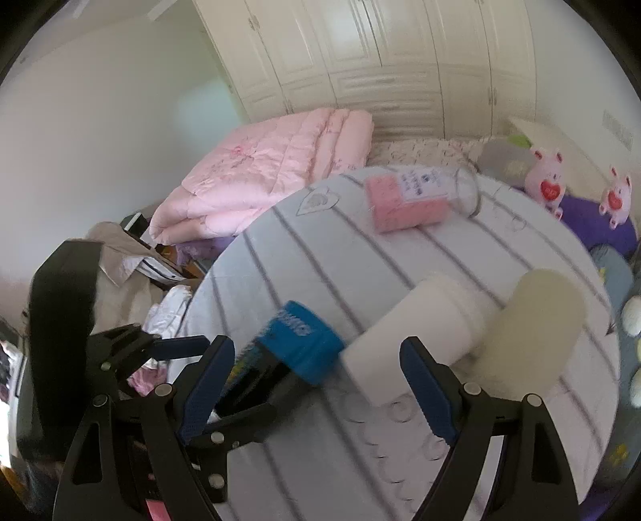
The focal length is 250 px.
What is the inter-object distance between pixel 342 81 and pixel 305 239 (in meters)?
1.735

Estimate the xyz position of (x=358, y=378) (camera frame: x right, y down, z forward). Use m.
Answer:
(0.028, 0.070, 0.155)

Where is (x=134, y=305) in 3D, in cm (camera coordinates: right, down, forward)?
(-62.9, 10.6, 68.0)

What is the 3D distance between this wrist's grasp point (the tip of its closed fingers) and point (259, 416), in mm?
61

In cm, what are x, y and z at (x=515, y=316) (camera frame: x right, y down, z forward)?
(14.2, 3.0, 13.3)

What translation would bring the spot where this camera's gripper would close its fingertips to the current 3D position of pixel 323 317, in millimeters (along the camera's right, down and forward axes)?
(6, 5, 114)

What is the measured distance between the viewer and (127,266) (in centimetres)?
66.9

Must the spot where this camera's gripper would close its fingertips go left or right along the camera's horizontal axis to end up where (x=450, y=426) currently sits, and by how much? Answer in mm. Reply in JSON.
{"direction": "right", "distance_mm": 41}

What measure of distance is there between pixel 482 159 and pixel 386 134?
3.211ft

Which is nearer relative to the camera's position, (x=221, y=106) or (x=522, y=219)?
(x=522, y=219)

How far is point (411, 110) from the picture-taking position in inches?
55.94

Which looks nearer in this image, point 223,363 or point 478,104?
point 223,363

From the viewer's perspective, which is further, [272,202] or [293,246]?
[272,202]

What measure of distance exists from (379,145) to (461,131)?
77.9 cm

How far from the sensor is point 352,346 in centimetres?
17.2

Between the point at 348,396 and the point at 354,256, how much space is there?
153mm

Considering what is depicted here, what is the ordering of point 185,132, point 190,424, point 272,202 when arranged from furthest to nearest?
1. point 185,132
2. point 272,202
3. point 190,424

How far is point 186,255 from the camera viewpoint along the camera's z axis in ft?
3.854

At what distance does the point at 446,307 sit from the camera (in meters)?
0.145

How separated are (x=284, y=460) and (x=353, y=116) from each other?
1.466m

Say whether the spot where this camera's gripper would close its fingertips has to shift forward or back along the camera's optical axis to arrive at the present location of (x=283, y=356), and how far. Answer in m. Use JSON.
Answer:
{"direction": "forward", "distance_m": 0.039}

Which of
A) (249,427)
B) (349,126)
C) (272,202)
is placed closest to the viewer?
(249,427)

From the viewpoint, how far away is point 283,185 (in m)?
0.801

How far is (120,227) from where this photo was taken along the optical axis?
27.32 inches

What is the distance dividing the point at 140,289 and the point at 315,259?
0.751m

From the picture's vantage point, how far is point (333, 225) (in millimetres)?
320

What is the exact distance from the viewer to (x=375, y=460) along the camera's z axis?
0.149 m
